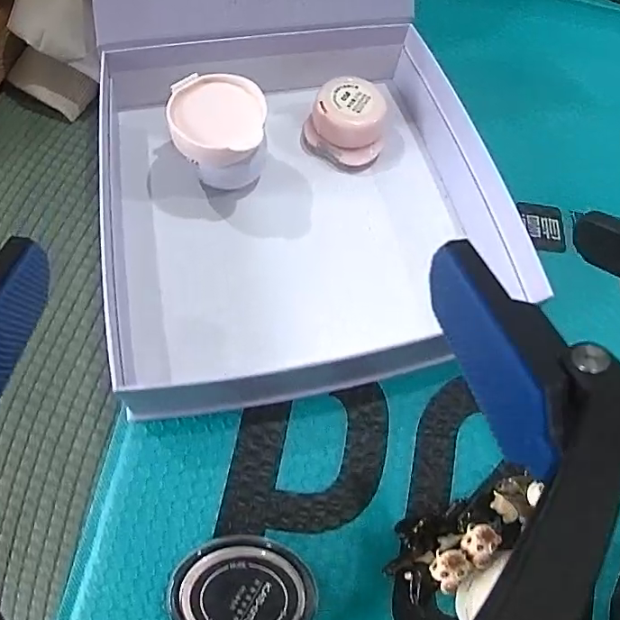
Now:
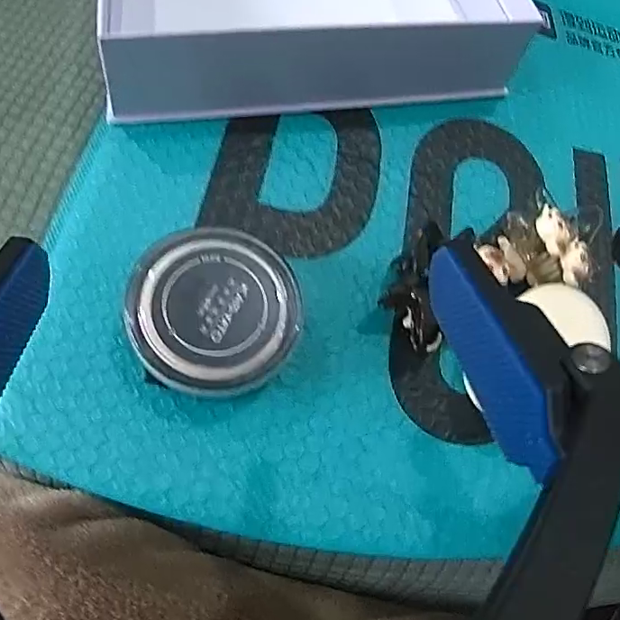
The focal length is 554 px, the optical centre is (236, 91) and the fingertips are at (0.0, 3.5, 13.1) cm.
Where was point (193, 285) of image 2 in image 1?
[224, 586]
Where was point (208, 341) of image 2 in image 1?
out of view
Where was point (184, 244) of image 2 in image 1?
[213, 553]
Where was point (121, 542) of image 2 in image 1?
out of view
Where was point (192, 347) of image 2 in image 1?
out of view
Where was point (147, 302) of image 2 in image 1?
[185, 600]
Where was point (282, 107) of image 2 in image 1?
[294, 394]
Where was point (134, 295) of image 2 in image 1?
[173, 593]
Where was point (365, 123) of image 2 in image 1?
[373, 396]
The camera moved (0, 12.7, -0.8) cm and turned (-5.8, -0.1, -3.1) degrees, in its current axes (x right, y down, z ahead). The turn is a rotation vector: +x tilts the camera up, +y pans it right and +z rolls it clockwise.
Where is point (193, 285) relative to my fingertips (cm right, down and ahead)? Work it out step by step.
Match in image 1: (224, 586)
Lens distortion: too large to triangulate
Depth by eye ≈ 18.9 cm
Right of the camera ≈ -1.5 cm
Down from the camera ≈ 6.9 cm
Offset = (right, down, depth) - fingertips = (-1.5, 6.9, 18.9) - (0.0, 3.5, 13.1) = (-1.5, 3.4, 5.8) cm
Between the fingers? no
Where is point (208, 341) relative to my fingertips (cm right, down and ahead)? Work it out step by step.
Match in image 1: out of view, so can't triangulate
Depth by eye ≈ 17.7 cm
Right of the camera ≈ -0.9 cm
Down from the camera ≈ 8.7 cm
Offset = (right, down, depth) - fingertips = (-0.9, 8.7, 17.7) - (0.0, 3.5, 13.1) = (-0.9, 5.2, 4.6) cm
Between the fingers? no
